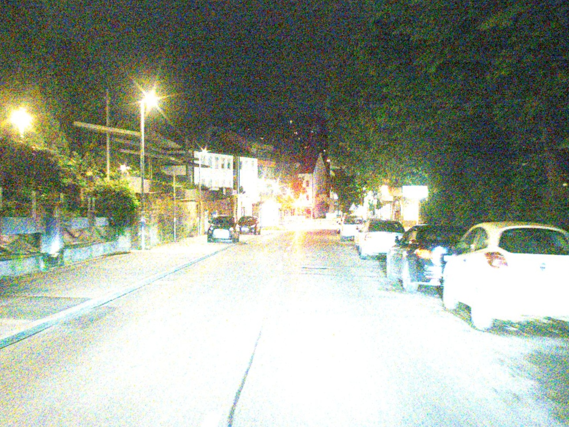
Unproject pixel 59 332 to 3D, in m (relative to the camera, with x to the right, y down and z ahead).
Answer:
(-3.17, 1.60, 10.26)

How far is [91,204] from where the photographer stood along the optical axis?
28.2 metres

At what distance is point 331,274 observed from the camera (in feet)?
64.2

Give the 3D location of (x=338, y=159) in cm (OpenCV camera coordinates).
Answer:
(326, -310, 4288)

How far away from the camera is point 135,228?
2873cm

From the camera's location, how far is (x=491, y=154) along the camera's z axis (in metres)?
25.6

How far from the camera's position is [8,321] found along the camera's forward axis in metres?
10.4

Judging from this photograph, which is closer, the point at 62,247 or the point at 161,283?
the point at 161,283

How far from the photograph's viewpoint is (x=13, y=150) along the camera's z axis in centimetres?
2795

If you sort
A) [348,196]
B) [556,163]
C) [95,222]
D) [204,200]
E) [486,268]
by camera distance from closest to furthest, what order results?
[486,268]
[556,163]
[95,222]
[204,200]
[348,196]

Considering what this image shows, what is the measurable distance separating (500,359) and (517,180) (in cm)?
1377

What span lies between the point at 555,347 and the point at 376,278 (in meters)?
9.77

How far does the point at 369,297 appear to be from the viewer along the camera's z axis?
554 inches

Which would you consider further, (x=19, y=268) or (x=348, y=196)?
(x=348, y=196)

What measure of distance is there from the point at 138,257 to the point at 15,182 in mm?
4963

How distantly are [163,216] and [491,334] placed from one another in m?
29.0

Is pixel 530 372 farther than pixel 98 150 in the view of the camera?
No

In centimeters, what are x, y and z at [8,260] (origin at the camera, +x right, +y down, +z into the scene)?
(-625, 101, 1653)

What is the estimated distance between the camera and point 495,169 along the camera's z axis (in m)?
25.9

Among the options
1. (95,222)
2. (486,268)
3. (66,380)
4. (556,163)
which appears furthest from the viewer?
(95,222)

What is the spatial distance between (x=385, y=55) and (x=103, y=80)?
64.3 meters

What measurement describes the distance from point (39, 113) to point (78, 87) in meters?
22.9

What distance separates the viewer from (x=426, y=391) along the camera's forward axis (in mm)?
6388
